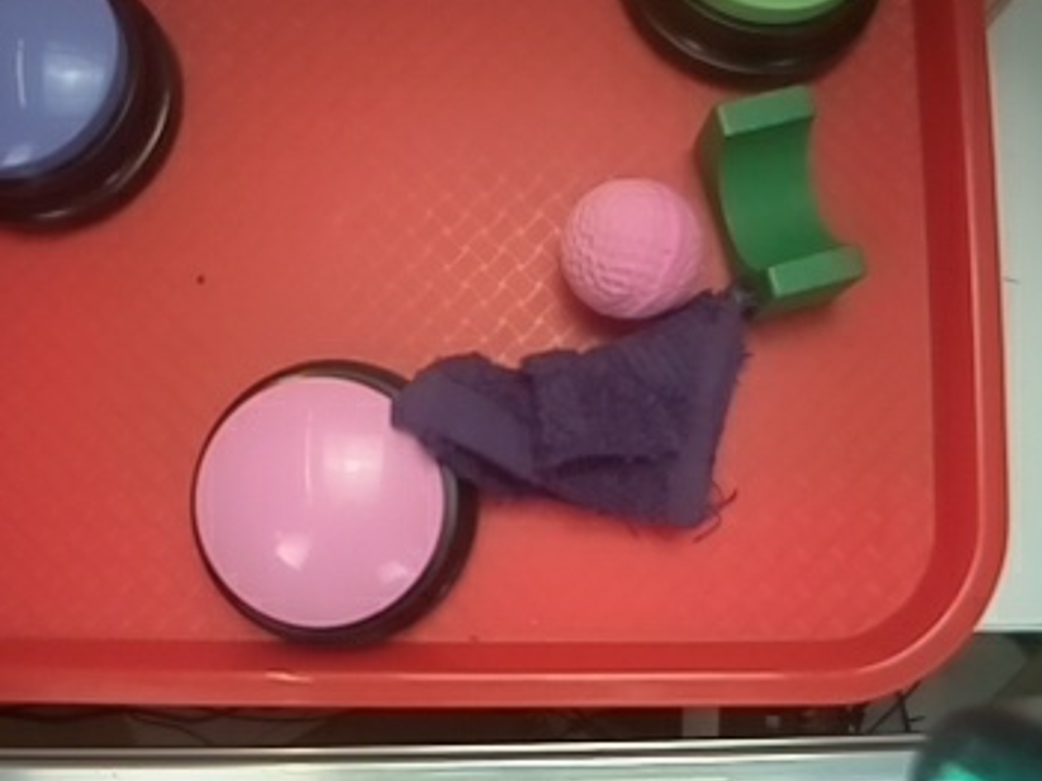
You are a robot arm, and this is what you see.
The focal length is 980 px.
Look at the pink button at (328, 500): is the lavender-blue button at (19, 63) to its left or its right in the photo?
Left.
How should the dark purple cloth at (595, 420) be displaced, using the camera's left/right, up/down and forward/back directions, so that it sits where the pink button at (328, 500) is?
Left by 7.7 centimetres; down by 2.3 centimetres; forward by 0.2 centimetres.
If you use the red tray at (328, 678) as a reference, is the green curved block at (779, 200) on the left or the right in the photo?
Right.
Given the pink golf ball, is the red tray at (328, 678) left or right of it in the image?
Left.
To head to the green curved block at (779, 200), should the red tray at (328, 678) move down or up in the image?
Up.
Up or down in the image: which way must the red tray at (328, 678) move to reach the pink golf ball?
Up.
For the dark purple cloth at (595, 420) to reach the lavender-blue button at (19, 63), which vertical direction in the image does it need to move?
Up.
